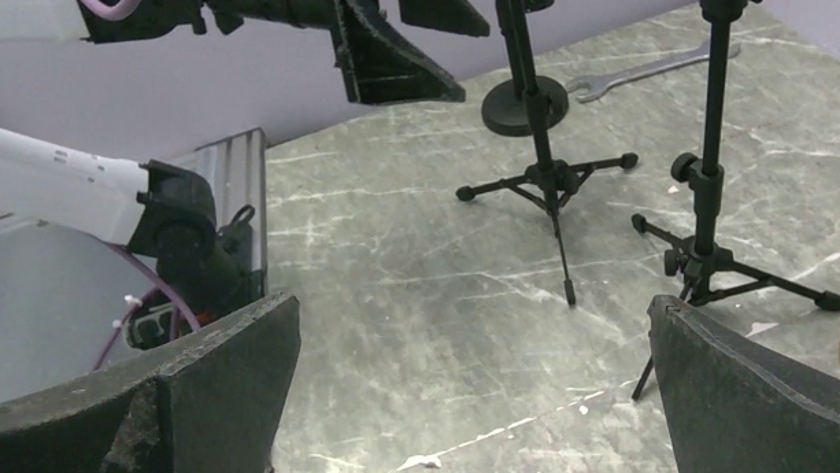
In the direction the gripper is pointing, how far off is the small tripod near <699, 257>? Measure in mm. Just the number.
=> 200
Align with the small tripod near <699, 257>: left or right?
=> right
